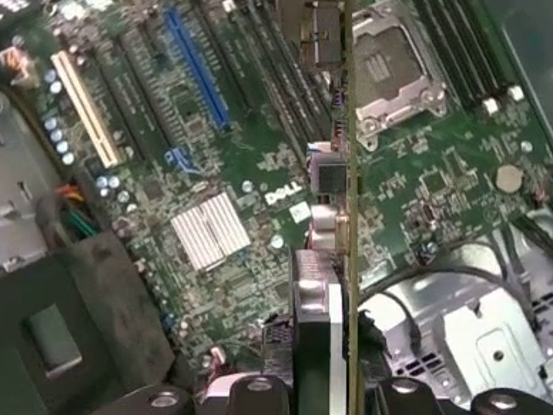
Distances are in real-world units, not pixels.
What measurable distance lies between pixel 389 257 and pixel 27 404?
0.25m

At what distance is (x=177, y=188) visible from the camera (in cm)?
40.4

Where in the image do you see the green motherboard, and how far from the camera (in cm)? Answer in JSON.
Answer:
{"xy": [452, 167], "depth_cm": 40.4}

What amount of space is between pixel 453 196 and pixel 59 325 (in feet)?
0.90

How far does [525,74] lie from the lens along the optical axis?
0.39m

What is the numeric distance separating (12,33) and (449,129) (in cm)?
32.1

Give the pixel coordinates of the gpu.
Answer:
(348, 210)

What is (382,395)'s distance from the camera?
10.5 centimetres

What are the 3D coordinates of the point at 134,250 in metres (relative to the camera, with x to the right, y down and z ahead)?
(-0.101, 0.030, 0.408)

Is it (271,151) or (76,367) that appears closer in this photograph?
(76,367)

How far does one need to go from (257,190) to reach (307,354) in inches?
11.03

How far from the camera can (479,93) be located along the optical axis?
0.39 m

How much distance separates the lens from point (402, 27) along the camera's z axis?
0.39 meters

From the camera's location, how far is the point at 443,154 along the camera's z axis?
403 mm

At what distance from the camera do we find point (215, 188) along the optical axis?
402mm

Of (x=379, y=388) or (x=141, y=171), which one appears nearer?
(x=379, y=388)

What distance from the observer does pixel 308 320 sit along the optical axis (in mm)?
130

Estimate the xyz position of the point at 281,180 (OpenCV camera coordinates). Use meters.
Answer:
(0.004, -0.020, 0.404)

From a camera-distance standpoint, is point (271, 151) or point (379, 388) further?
point (271, 151)
